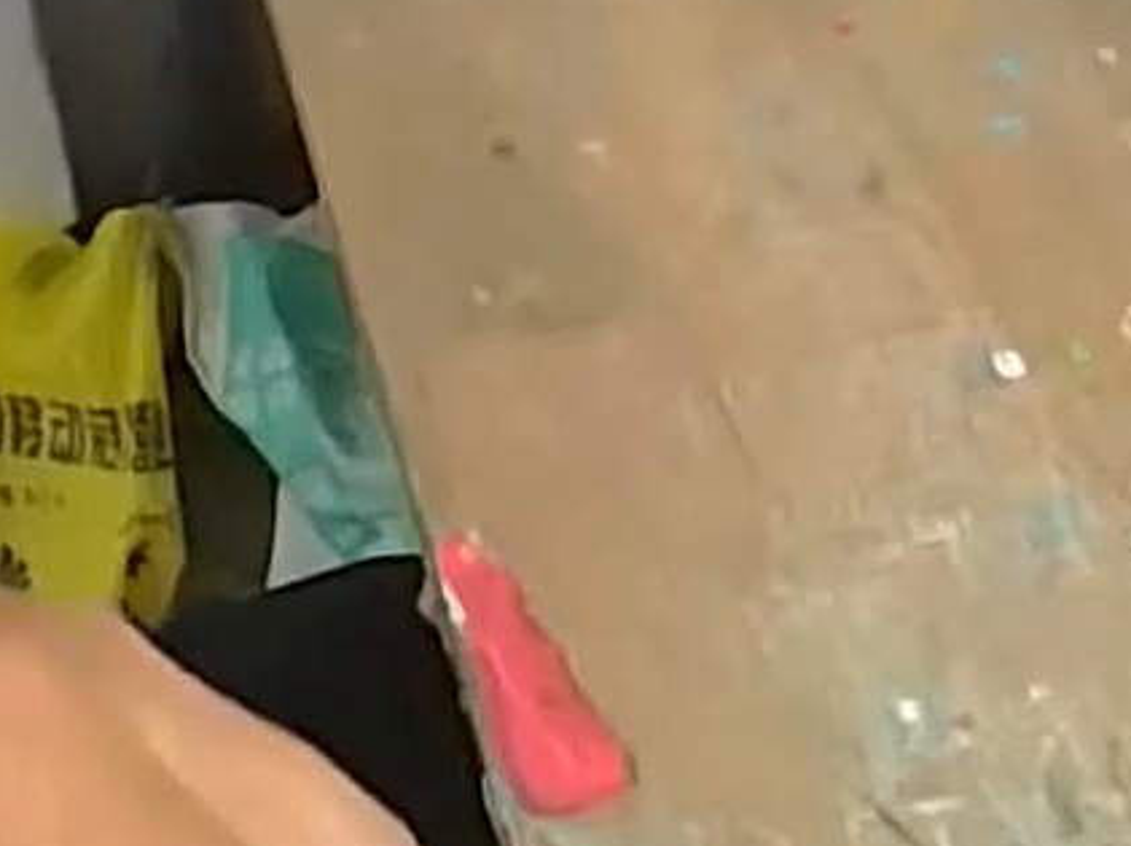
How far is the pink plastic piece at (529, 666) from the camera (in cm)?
30.2
